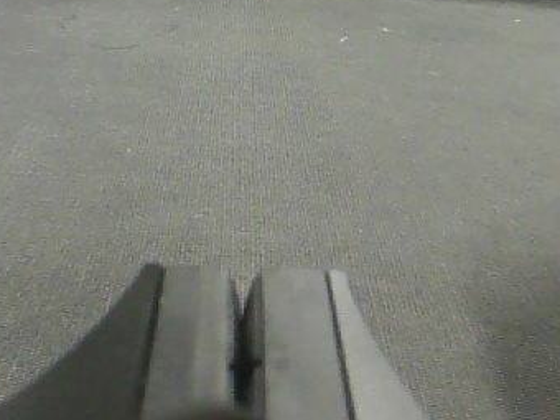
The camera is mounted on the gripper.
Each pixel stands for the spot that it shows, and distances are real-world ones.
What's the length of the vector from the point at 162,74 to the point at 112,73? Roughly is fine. Approximately 38 millimetres.
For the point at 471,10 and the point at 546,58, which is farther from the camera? It's the point at 471,10.
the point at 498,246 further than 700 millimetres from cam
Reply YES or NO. NO
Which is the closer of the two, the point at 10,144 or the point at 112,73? The point at 10,144 is closer.
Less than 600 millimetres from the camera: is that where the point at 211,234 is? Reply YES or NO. YES
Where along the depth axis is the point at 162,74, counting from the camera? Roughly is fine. Approximately 625 millimetres.
